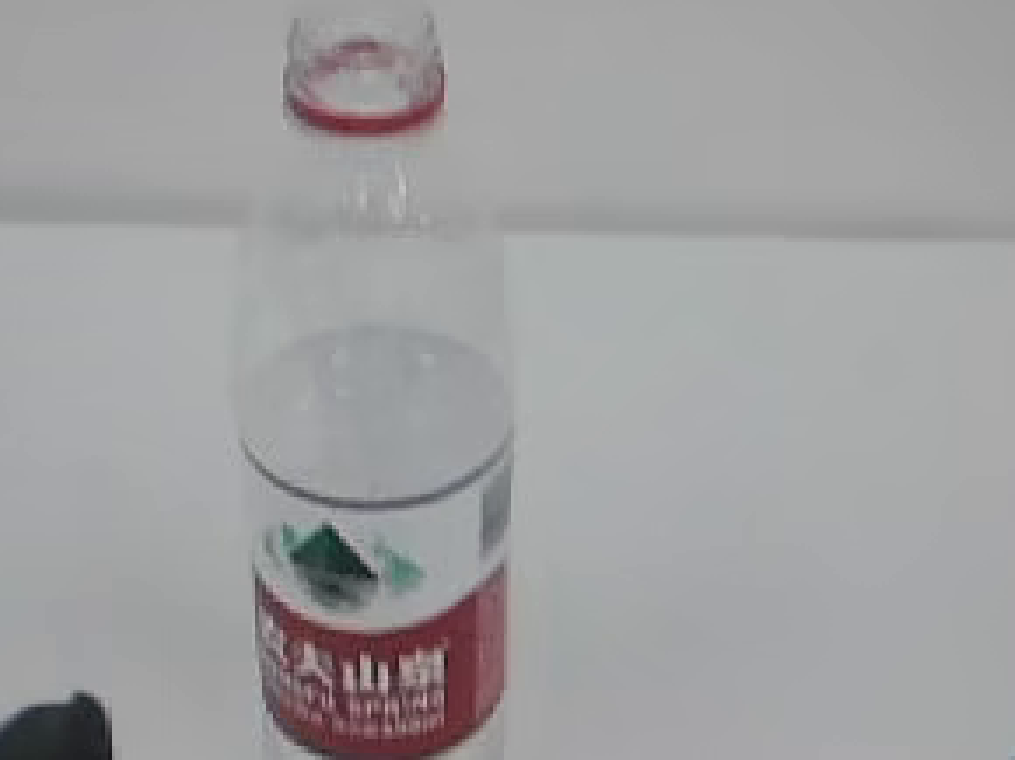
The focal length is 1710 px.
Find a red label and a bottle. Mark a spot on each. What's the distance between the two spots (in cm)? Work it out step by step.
Red label: pixel (393, 695), depth ≈ 40.1 cm
Bottle: pixel (369, 327), depth ≈ 34.6 cm
Difference in the image plane ≈ 8.3 cm
Depth difference = 40.1 - 34.6 = 5.5 cm
Total distance = √(difference in the image plane² + depth difference²) = √(8.3² + 5.5²) = 10.0 cm
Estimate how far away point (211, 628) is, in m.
0.488
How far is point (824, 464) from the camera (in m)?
0.556
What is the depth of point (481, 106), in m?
0.632
